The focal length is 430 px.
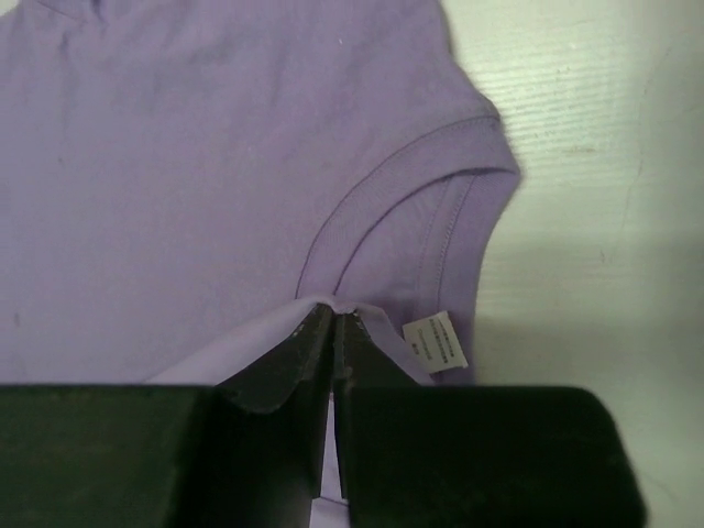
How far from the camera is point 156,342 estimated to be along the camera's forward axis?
0.885 feet

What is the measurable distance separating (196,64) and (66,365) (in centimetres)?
23.0

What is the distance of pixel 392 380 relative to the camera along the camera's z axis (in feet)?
0.273

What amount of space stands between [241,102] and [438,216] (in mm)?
118

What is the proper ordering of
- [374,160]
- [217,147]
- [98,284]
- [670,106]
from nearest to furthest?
[670,106]
[374,160]
[217,147]
[98,284]

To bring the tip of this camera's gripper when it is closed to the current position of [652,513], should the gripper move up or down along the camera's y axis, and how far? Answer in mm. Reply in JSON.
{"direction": "down", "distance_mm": 82}

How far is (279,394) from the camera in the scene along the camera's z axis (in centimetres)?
7.5

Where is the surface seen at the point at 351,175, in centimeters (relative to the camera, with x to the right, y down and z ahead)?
(0.0, -4.5, 20.4)

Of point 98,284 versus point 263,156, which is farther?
point 98,284

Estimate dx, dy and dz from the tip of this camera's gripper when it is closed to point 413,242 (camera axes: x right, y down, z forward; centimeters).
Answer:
(3.4, -2.9, 4.8)

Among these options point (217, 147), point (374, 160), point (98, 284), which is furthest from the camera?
point (98, 284)

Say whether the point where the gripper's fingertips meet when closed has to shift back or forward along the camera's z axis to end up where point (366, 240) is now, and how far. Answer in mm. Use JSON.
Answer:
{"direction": "forward", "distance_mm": 57}

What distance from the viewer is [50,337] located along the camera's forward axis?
12.16 inches

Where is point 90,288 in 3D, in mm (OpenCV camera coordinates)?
(-175, 12, 285)

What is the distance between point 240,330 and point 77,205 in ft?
0.476

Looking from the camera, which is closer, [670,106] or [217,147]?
[670,106]

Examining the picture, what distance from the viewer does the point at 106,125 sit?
10.20 inches

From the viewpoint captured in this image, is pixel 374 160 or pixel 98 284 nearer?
pixel 374 160

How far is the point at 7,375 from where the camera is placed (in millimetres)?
336

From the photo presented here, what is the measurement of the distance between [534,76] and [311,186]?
0.353 ft

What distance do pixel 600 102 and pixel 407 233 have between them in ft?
0.297

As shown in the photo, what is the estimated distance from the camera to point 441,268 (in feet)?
0.637

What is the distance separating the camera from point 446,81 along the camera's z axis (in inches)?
7.14

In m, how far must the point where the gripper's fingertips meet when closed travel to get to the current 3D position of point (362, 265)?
0.063

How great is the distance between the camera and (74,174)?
0.905 ft

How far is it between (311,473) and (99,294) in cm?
26.3

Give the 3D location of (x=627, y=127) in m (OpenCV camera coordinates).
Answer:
(0.102, -0.053, 0.158)
